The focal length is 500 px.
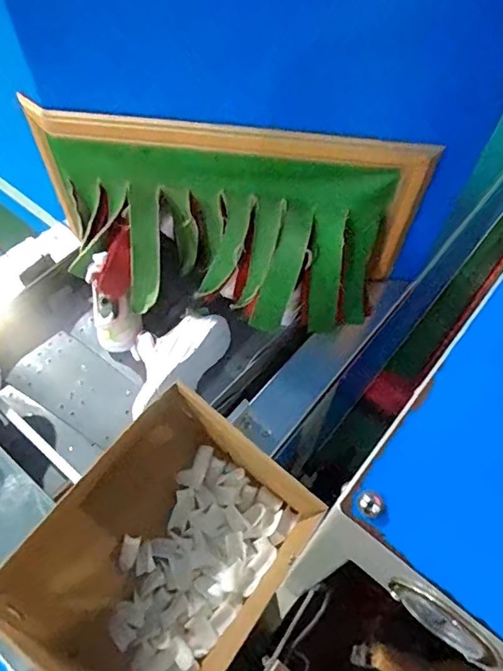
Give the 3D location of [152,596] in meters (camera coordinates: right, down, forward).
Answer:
(-0.124, 0.325, 0.624)

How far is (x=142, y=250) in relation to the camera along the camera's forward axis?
0.811m

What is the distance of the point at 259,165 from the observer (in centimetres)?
73.3

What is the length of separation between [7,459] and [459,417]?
2.261 feet

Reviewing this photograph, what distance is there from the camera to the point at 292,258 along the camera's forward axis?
0.777m

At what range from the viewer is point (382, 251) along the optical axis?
0.805 meters

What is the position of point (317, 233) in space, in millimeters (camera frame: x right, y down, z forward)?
(103, -159, 785)

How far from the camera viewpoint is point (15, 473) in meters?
0.713

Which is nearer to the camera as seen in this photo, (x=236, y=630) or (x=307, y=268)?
(x=236, y=630)

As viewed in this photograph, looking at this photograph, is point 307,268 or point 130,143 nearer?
point 130,143

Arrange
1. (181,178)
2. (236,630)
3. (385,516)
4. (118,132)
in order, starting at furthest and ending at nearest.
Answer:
(181,178) > (118,132) > (236,630) > (385,516)

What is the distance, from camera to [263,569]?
0.644 metres

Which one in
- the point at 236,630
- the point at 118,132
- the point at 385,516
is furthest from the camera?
the point at 118,132

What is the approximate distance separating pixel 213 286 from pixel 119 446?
0.355 m

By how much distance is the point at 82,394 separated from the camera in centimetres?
84.9

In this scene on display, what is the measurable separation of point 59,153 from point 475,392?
2.404 ft

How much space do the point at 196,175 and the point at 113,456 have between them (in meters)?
0.428

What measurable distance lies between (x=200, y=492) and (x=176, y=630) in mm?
163

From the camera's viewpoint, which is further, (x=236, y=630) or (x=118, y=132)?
(x=118, y=132)

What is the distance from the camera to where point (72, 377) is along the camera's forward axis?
0.853m

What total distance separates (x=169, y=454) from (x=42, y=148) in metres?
0.506

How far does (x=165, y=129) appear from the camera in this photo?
68.9 cm

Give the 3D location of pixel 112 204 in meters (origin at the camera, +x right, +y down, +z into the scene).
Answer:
(-0.223, -0.209, 0.801)
